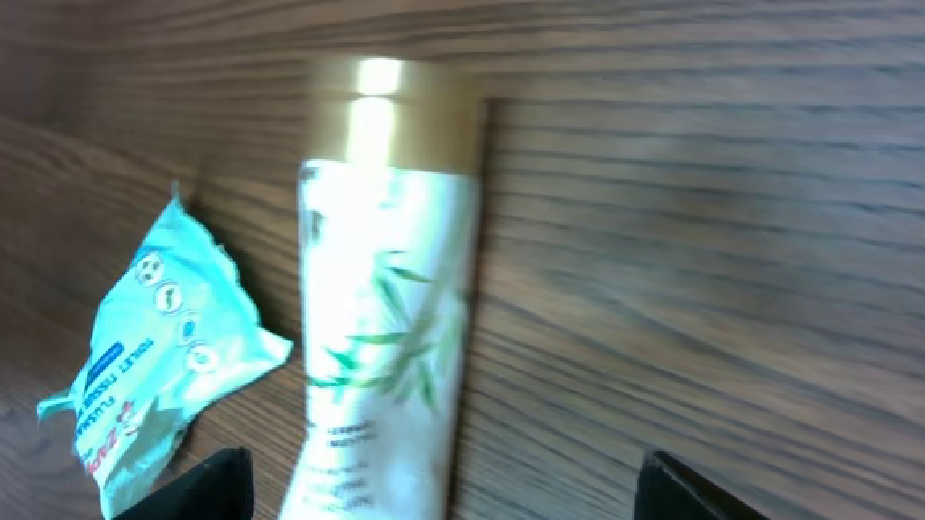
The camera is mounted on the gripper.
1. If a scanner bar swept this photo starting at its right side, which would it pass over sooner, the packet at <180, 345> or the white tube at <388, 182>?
The white tube
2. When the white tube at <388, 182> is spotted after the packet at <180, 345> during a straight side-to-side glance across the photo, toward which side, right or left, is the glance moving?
Right
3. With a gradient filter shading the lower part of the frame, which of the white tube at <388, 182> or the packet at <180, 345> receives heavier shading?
The packet
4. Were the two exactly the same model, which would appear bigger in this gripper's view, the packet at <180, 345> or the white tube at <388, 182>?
The white tube
